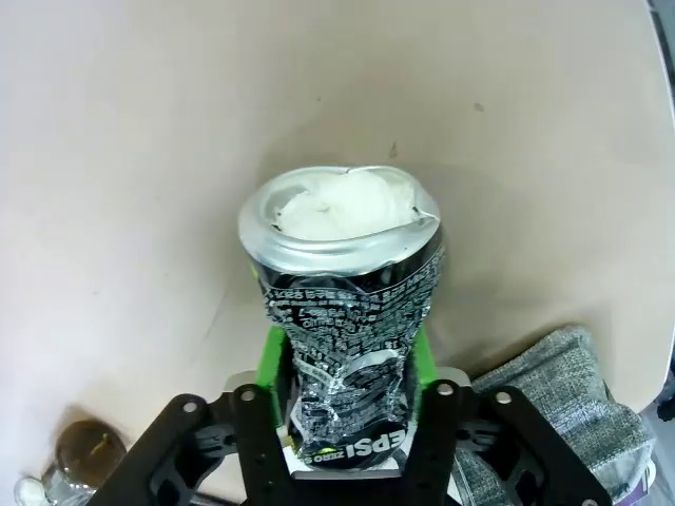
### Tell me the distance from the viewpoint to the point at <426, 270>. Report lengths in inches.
4.1 inches or so.

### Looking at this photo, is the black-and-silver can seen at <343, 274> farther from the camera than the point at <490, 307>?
no

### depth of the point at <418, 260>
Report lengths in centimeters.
Roughly 10.0 centimeters.

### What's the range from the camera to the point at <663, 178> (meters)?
Close to 0.140 meters.

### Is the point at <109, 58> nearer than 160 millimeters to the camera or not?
yes

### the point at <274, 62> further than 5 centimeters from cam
yes

